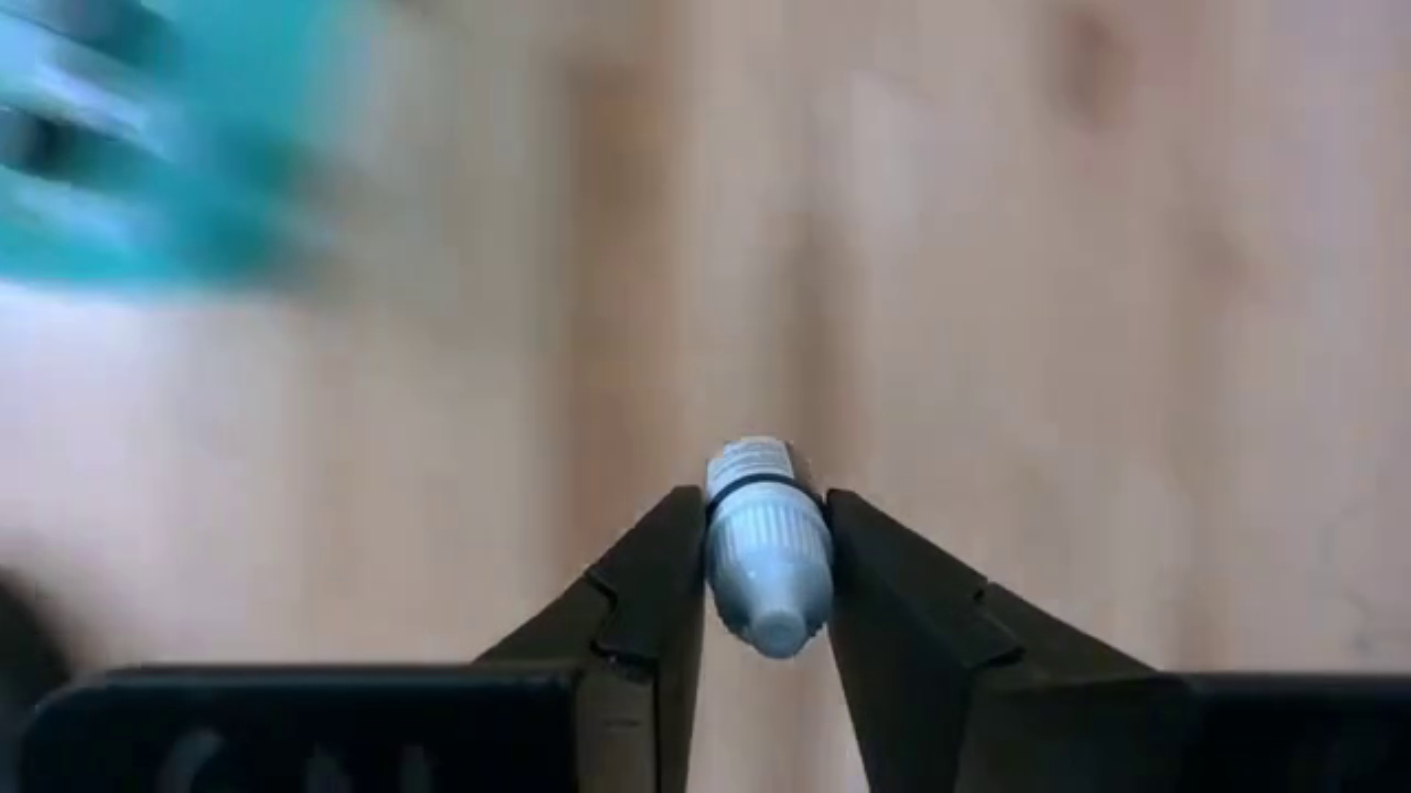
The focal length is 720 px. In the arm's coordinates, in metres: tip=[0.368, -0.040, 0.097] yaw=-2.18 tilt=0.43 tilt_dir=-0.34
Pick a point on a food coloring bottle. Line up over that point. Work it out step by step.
Food coloring bottle: at (763, 540)
Where the gripper would land: (776, 527)
Offset right in the picture: about -0.001 m
Offset up in the picture: about 0.001 m
Picture right, in the arm's axes = (cos(yaw), sin(yaw)) = (cos(-2.18), sin(-2.18)) = (-0.572, -0.820)
Picture up, in the arm's axes = (-sin(yaw), cos(yaw)) = (0.820, -0.572)
Move = offset right * picture right + offset up * picture up = -0.001 * (-0.572, -0.820) + 0.001 * (0.820, -0.572) = (0.001, 0.000) m
New position = tip + move = (0.368, -0.040) + (0.001, 0.000) = (0.369, -0.040) m
Length of the move = sqrt(0.001^2 + 0.000^2) = 0.001 m
Lined up to begin with (within 0.02 m)? 0.001 < 0.02, so yes
